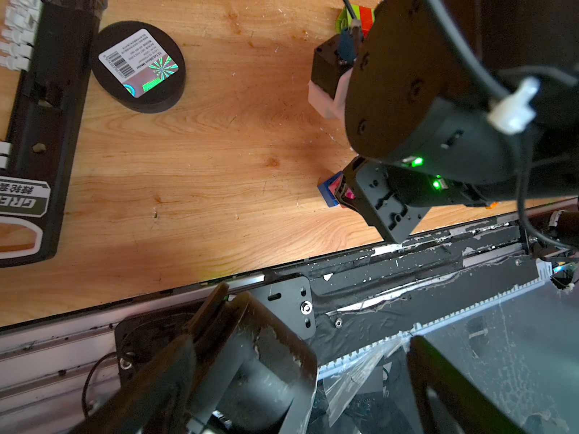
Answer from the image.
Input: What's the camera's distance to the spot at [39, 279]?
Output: 23.0cm
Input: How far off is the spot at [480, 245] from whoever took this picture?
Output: 38.9cm
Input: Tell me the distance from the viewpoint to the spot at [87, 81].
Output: 24.6cm
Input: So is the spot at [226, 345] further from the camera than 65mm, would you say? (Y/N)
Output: Y
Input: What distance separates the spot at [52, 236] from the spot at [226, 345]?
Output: 20.2cm
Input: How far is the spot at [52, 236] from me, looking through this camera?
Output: 22.6cm
